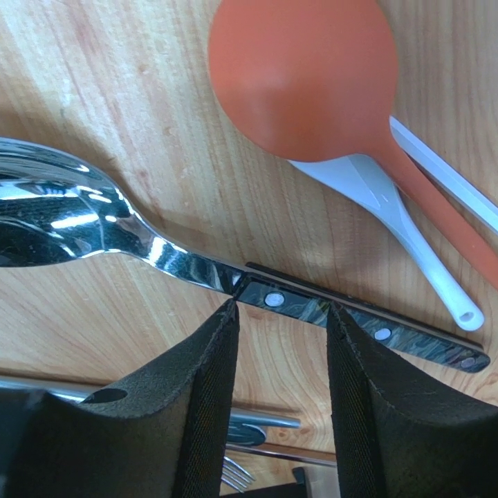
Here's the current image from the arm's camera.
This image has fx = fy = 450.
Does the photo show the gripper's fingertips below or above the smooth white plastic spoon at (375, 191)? below
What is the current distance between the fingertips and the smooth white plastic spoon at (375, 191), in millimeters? 50
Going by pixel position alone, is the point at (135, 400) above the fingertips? no
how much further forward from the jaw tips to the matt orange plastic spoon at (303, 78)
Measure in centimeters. 1.6
